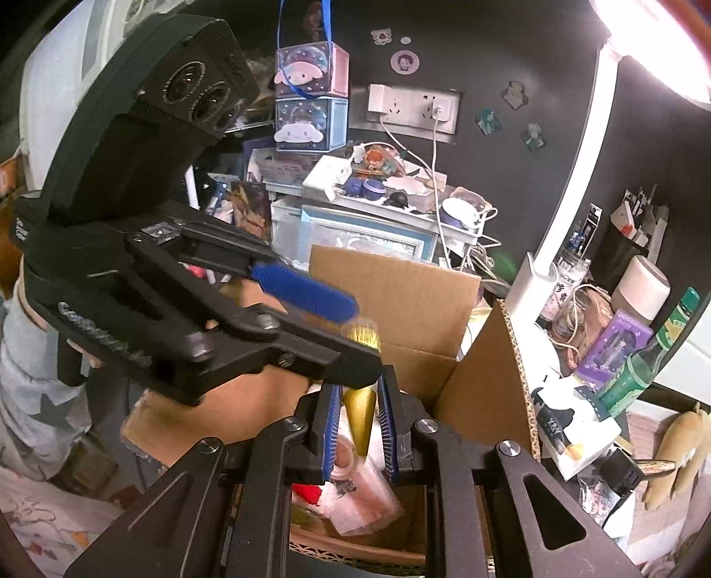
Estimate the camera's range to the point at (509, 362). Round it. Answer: 0.13 m.
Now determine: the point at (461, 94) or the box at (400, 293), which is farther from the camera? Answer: The point at (461, 94).
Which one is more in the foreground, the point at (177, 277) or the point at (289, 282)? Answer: The point at (177, 277).
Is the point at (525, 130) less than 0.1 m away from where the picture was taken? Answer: Nope.
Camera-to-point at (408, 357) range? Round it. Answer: 0.22 m.
